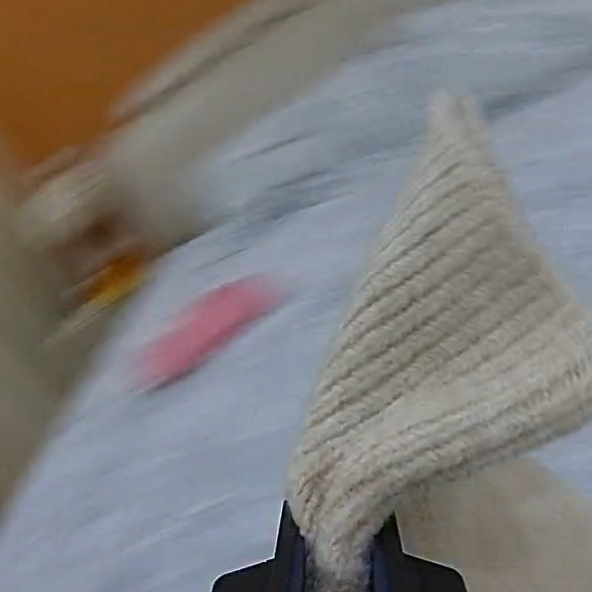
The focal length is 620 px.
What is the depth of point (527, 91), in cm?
101.0
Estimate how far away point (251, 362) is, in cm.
77.4
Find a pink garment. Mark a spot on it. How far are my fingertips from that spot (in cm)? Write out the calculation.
Where the fingertips would meet: at (341, 539), depth ≈ 12.9 cm
Pink garment: at (223, 312), depth ≈ 93.4 cm
Forward = object depth - fingertip depth = 93.4 - 12.9 = 80.5 cm
Right of the fingertips ≈ -17.3 cm
Down from the fingertips ≈ -12.3 cm
Straight-line distance = sqrt(forward^2 + right^2 + down^2) = sqrt(80.5^2 + (-17.3)^2 + (-12.3)^2) = 83.3 cm
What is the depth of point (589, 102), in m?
0.830
